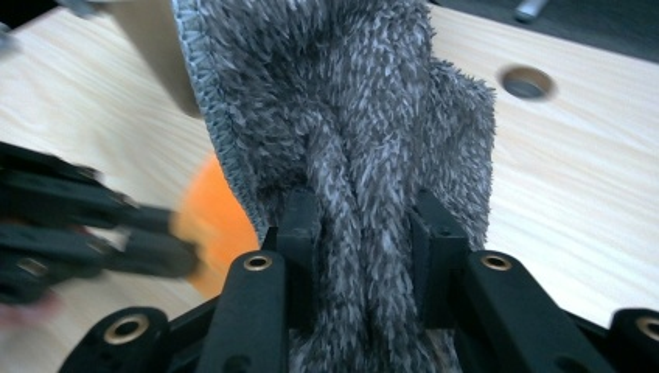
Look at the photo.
- Determine the additional camera distance of point (501, 94) over point (404, 53).
Options: 11.2 cm | 21.3 cm | 40.6 cm
- 21.3 cm
- Tell me how far it is between point (125, 353) and the grey shaggy cloth at (350, 140).
Options: 45.5 cm | 6.9 cm | 13.0 cm | 24.3 cm
- 6.9 cm
- Could you work out the distance between point (356, 176) and point (404, 53)?
Options: 1.7 cm | 3.7 cm
- 3.7 cm
- Depth of point (252, 275) from the viewer?
Options: 6.6 cm | 13.3 cm
- 6.6 cm
